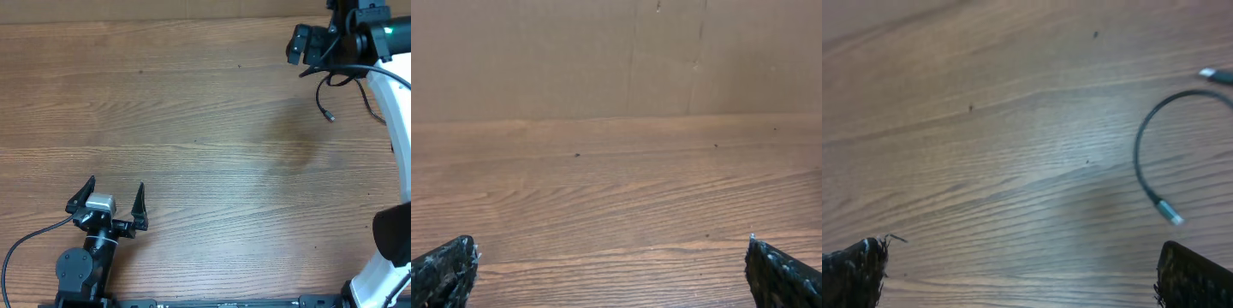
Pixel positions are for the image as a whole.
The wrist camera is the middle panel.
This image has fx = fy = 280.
the point at (512, 83) camera distance: 566 mm
camera-nearest of the point at (705, 74) and the point at (416, 21): the point at (416, 21)
depth to the brown wall at (598, 51): 567 mm
nearer the camera, the point at (417, 177) or the point at (685, 42): the point at (417, 177)
estimated depth of the point at (584, 72): 581 mm
